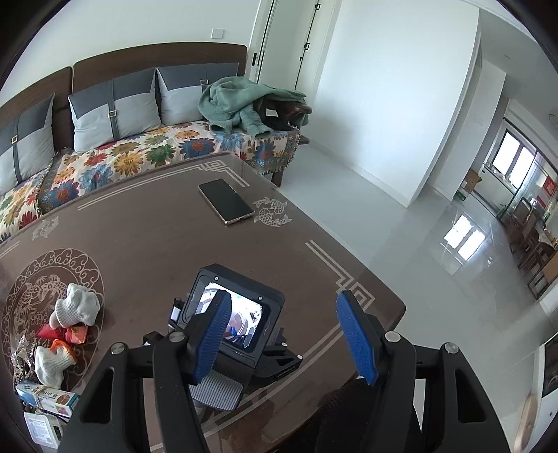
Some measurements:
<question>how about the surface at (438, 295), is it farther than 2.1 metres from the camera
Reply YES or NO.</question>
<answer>NO</answer>
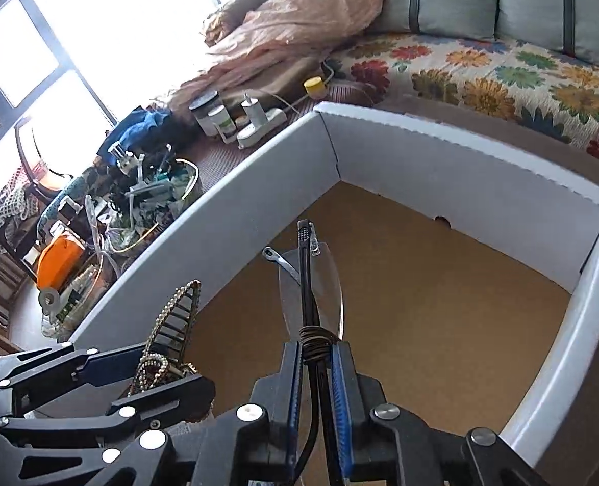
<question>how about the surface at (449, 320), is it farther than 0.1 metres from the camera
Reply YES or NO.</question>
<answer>YES</answer>
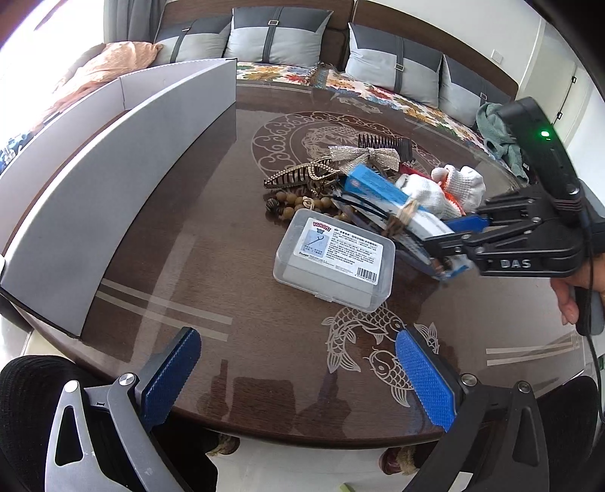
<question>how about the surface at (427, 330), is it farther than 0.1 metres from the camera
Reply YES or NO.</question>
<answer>YES</answer>
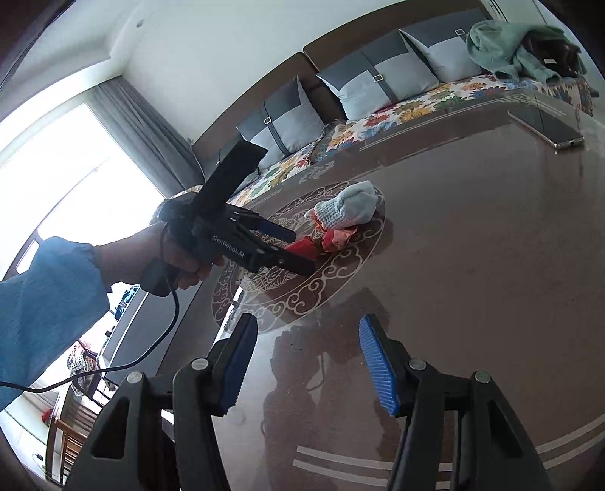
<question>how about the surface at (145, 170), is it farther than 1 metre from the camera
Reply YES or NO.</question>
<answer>YES</answer>
